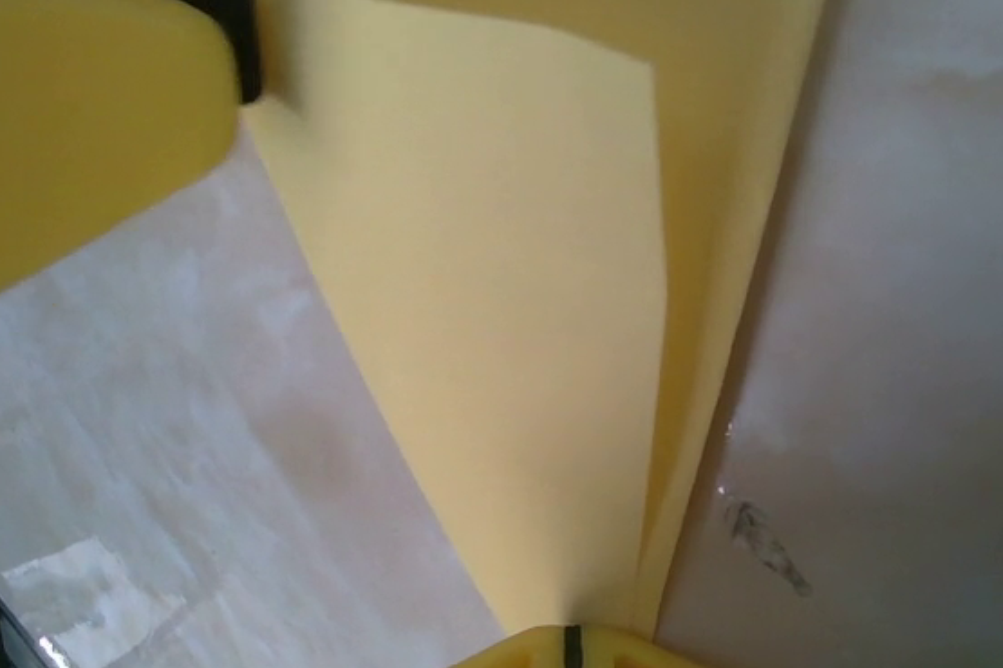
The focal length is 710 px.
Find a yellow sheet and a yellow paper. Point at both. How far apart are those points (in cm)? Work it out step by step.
Yellow sheet: at (720, 27), depth ~ 6.0 cm
Yellow paper: at (461, 163), depth ~ 8.0 cm
Difference across the image ~ 2.6 cm
Depth difference = 8.0 - 6.0 = 2.0 cm
Straight-line distance = sqrt(difference across the image**2 + depth difference**2) = sqrt(2.6**2 + 2.0**2) = 3.3 cm
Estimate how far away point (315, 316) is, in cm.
10.8
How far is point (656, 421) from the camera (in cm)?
7.6
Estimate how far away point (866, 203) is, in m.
0.060
